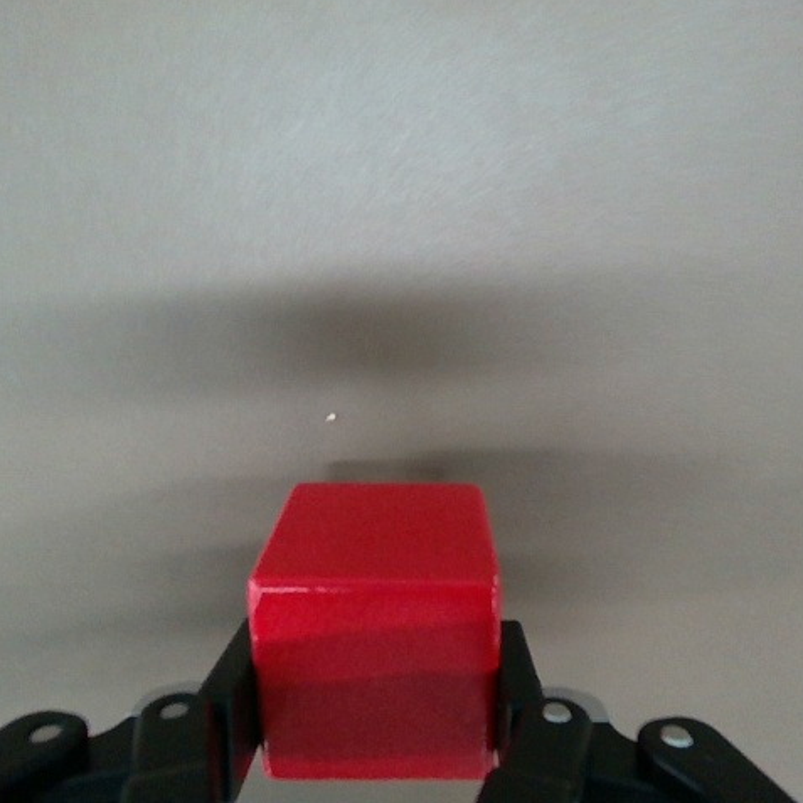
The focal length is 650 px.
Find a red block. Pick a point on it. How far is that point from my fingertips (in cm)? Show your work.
Where the fingertips would meet: at (381, 652), depth ≈ 16.4 cm
Red block: at (374, 584), depth ≈ 12.6 cm
Ahead = object depth - fingertip depth = 12.6 - 16.4 = -3.8 cm
Right of the fingertips ≈ 0.1 cm
Down from the fingertips ≈ -2.8 cm
Straight-line distance = sqrt(ahead^2 + right^2 + down^2) = sqrt((-3.8)^2 + 0.1^2 + (-2.8)^2) = 4.7 cm
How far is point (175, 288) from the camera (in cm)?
18.1
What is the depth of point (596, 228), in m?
0.183
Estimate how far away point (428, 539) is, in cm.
14.3
